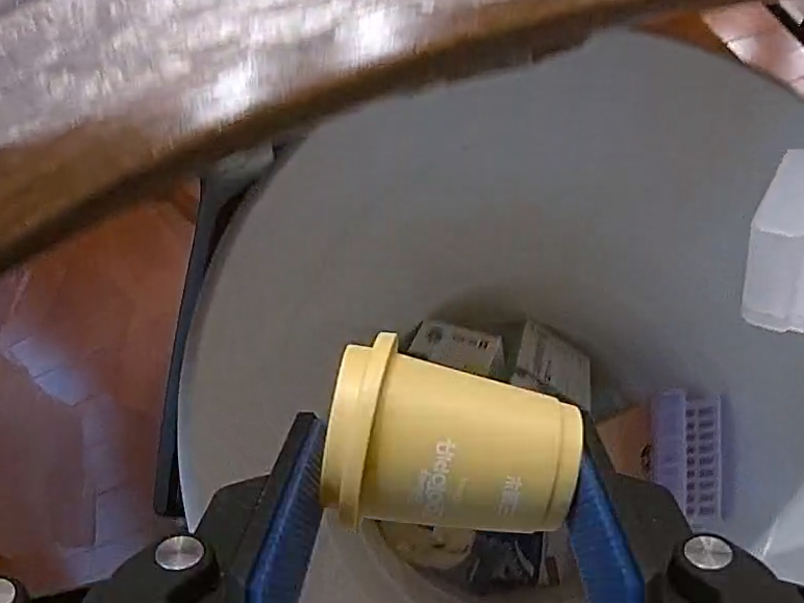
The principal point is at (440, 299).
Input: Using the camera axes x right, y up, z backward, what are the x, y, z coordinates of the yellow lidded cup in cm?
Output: (0.3, -2.6, -9.8)
